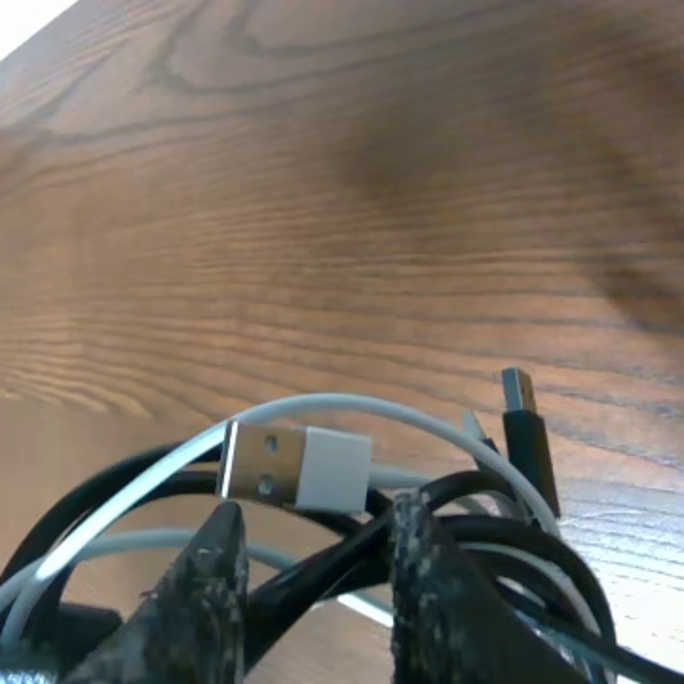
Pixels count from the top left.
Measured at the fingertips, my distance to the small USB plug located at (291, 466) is 19 mm.
